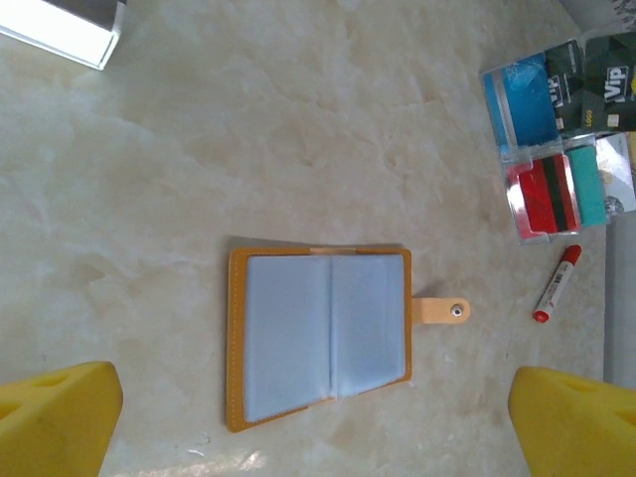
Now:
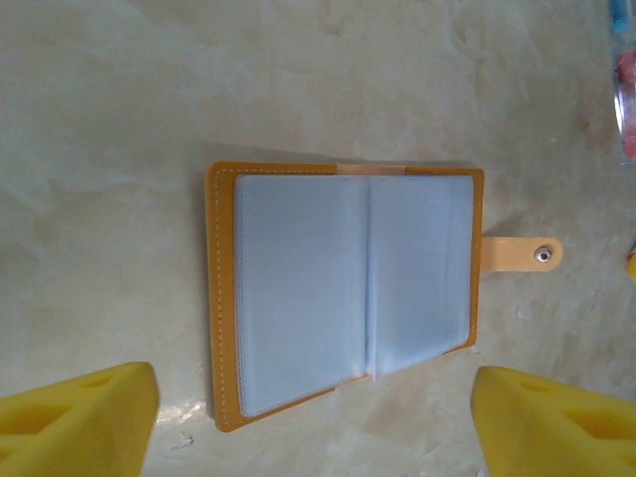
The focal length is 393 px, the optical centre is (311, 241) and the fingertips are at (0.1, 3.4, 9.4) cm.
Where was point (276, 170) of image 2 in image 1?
[272, 253]
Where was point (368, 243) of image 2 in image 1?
[330, 302]
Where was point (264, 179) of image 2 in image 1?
[265, 259]
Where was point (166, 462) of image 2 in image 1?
[190, 455]
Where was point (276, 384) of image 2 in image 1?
[268, 399]
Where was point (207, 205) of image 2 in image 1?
[229, 275]
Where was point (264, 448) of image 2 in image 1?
[259, 452]
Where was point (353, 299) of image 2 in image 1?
[320, 341]
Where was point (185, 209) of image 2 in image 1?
[214, 277]
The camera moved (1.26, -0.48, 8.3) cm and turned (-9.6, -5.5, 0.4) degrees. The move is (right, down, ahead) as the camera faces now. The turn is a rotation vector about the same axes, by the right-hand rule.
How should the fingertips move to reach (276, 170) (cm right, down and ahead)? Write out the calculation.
Match in image 1: (272, 253)
Lens distortion: small
Corrected for the turn = (272, 253) rotated by (9.6, 5.5, -0.4) degrees = (310, 187)
Parallax in x = 310 − 276 = 34 px
Pixels from centre = 310 − 311 = -1 px
Depth = (focal length × move right − pixels from centre × move ahead) / parallax = (393 × 1.26 − (-1) × 8.3) / 34 = (495.18 − (-8.3)) / 34 = 503.48 / 34 = 14.8 cm
Right of the camera = (x − centre x) × depth / focal length = (276 − 311) × 14.8 / 393 = -1.3 cm
Down from the camera = (y − centre y) × depth / focal length = (170 − 241) × 14.8 / 393 = -2.7 cm
Offset = (right, down, depth) − fingertips = (-1.3, -2.7, 14.8) − (0.1, 3.4, 9.4) = (-1.4, -6.1, 5.4) cm
Would the fingertips close on that exact spot? no
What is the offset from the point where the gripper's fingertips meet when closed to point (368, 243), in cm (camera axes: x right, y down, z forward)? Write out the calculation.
Match in image 1: (330, 302)
Lens distortion: small
Corrected for the turn = (330, 302) rotated by (9.6, 5.5, -0.4) degrees = (368, 236)
Parallax in y = 236 − 243 = -7 px, too small to triangulate
Depth ≈ 17.7 cm
Right of the camera = (x − centre x) × depth / focal length = (368 − 311) × 17.7 / 393 = 2.6 cm
Down from the camera = (y − centre y) × depth / focal length = (243 − 241) × 17.7 / 393 = 0.1 cm
Offset = (right, down, depth) − fingertips = (2.6, 0.1, 17.7) − (0.1, 3.4, 9.4) = (2.5, -3.3, 8.3) cm
Would the fingertips close on that exact spot? no
